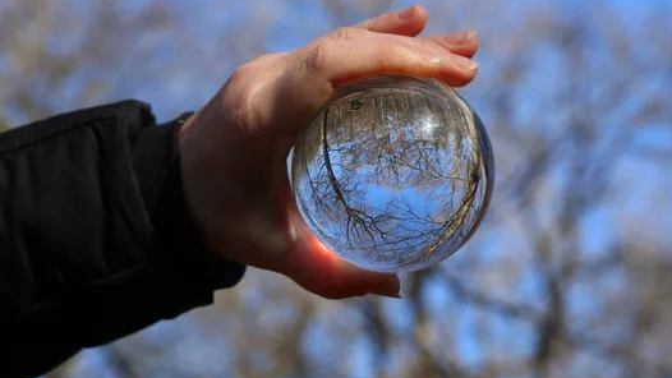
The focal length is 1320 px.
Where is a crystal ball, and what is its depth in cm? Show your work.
Pixel: (394, 173)
Edges: (297, 196), (491, 150)
Apparent size = sqrt((491 - 297)**2 + (196 - 150)**2) = 199 px
Actual size ~ 8.0 cm
Depth = focal length * actual size / apparent size = 1320 * 8.0 / 199 = 53.1 cm
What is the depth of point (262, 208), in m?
0.59
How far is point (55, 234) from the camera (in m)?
0.58
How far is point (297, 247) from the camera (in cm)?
59.3
